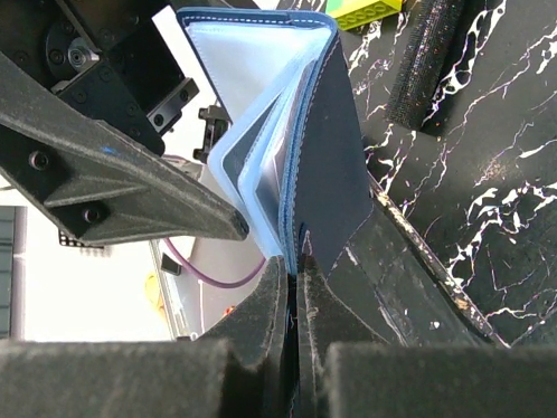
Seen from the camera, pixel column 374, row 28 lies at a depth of 19.8 in.
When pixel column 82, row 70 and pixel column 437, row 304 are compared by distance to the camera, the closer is pixel column 82, row 70.
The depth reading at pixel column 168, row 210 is 6.1 in.
